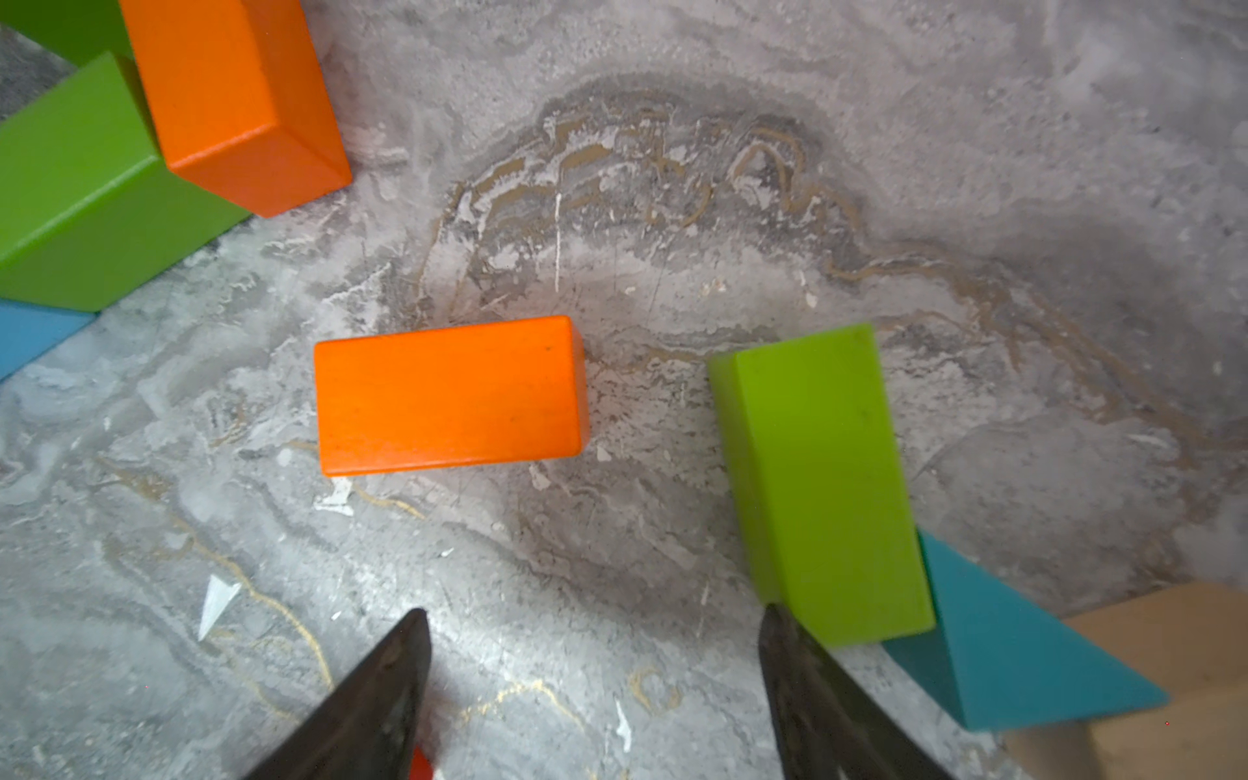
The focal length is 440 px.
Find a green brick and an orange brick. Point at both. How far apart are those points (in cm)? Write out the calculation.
Green brick: pixel (820, 479), depth ≈ 9.1 cm
Orange brick: pixel (450, 394), depth ≈ 9.9 cm
Difference in the image plane ≈ 8.2 cm
Depth difference = 9.9 − 9.1 = 0.8 cm
Straight-line distance = √(difference in the image plane² + depth difference²) = √(8.2² + 0.8²) = 8.2 cm
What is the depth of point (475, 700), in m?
0.12
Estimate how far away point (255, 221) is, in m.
0.13
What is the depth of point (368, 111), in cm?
13.0
